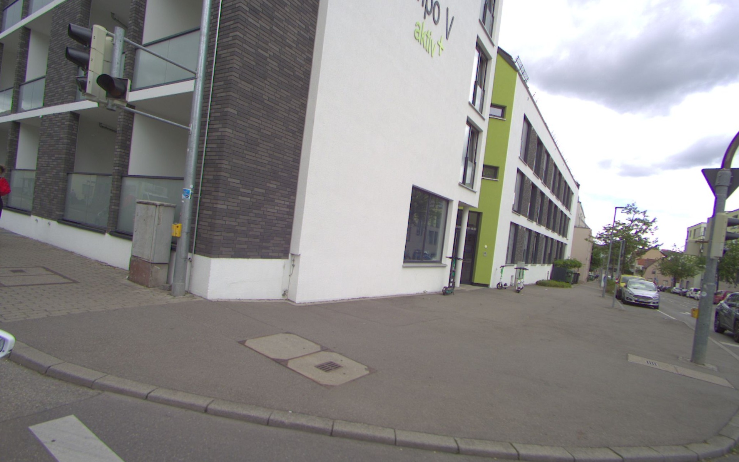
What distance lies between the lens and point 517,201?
73.1 ft

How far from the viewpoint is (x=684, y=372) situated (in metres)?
6.76

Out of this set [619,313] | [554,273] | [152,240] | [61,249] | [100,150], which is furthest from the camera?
[554,273]

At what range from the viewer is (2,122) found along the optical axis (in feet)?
40.9

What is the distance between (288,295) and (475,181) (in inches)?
417

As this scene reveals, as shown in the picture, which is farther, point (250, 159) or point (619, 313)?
point (619, 313)

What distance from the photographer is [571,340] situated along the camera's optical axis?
810 centimetres

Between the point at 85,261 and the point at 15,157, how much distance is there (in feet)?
24.1

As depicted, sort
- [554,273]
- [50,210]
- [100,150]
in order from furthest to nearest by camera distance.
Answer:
[554,273] → [100,150] → [50,210]

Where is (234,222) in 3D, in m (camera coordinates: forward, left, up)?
(6.30, 2.27, 0.30)

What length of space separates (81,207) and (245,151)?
5608 millimetres

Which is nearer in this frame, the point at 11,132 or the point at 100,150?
the point at 100,150

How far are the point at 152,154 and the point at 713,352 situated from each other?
1420 centimetres

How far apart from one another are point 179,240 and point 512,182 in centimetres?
1783

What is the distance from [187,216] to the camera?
19.7 ft

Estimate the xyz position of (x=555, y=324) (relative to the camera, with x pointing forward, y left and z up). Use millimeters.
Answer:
(9918, -4825, -2098)

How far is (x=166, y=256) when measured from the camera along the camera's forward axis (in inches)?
253

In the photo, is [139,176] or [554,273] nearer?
[139,176]

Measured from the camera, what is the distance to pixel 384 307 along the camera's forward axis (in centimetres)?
852

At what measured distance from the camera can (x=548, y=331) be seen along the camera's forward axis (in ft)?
28.5

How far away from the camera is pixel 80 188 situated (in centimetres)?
908

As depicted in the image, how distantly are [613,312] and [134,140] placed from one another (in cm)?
1727

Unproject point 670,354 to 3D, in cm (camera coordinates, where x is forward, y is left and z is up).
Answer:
(837, -660, -239)
